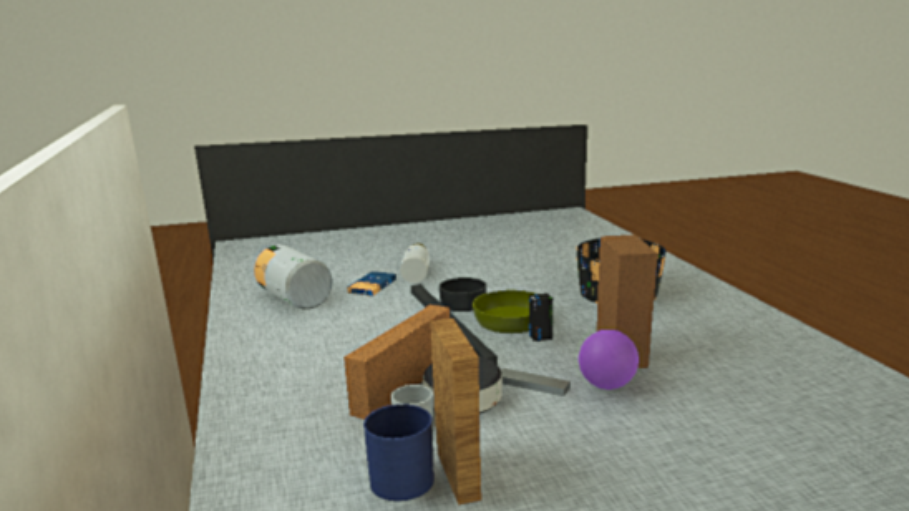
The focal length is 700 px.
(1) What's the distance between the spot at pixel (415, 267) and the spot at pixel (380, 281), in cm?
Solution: 5.9 cm
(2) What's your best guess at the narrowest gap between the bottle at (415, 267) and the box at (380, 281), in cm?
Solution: 1.0 cm
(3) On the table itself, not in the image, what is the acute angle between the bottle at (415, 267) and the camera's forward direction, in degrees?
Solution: 3°
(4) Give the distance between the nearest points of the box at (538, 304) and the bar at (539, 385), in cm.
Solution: 9.9 cm
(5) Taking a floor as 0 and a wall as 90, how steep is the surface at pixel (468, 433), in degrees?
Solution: 90°
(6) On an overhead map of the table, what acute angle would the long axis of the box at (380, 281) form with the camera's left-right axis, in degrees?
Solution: 67°
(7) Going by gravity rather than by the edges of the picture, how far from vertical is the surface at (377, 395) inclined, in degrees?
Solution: 0°
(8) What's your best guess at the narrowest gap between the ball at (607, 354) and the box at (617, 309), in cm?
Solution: 0.7 cm
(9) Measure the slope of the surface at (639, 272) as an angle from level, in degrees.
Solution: 90°
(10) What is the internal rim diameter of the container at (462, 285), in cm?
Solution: 6.5 cm
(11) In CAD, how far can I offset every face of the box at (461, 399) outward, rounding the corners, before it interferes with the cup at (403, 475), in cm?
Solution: 1.0 cm
